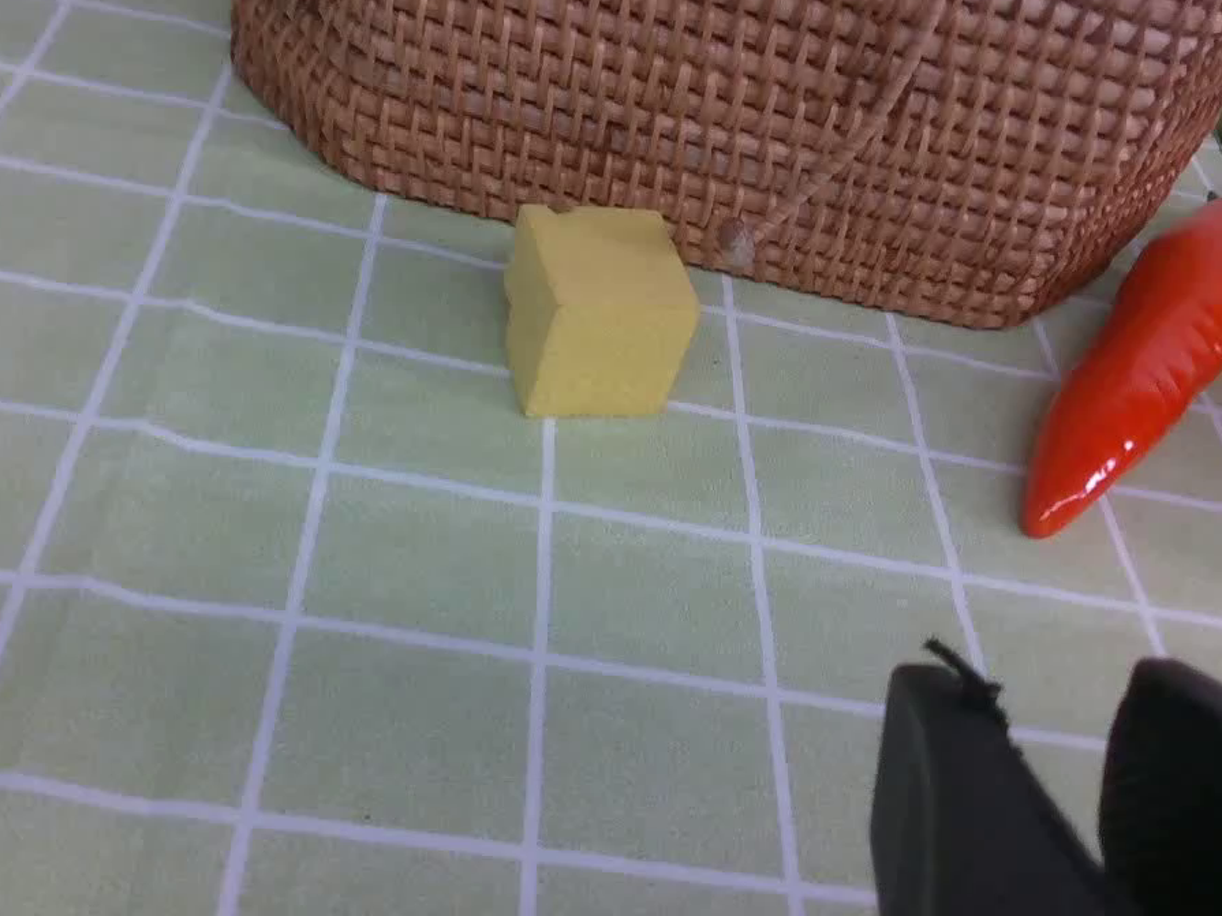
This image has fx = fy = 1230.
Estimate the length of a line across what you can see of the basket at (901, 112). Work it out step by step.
Actual size ≈ 23.6 cm
Edge pixels: (292, 130), (1210, 130)
Size in pixels = 1210 - 292 = 918 px
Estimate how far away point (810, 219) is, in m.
0.308
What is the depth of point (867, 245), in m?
0.313
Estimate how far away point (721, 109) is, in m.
0.288
